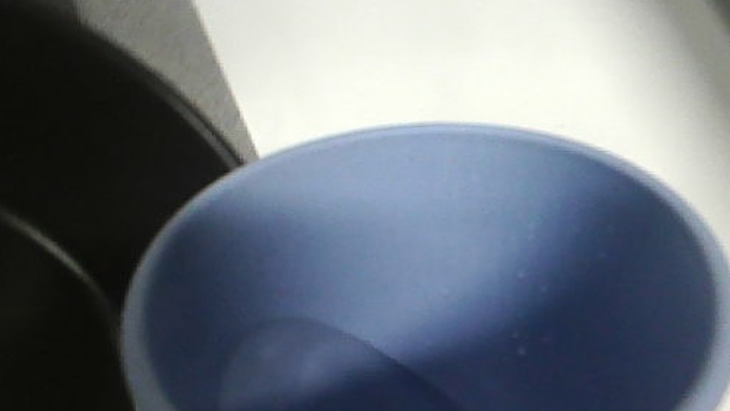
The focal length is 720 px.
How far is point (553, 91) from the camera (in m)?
0.358
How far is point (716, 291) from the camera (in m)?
0.086
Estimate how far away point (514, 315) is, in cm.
12.8
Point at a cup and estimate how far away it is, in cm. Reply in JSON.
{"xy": [429, 356], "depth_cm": 13.6}
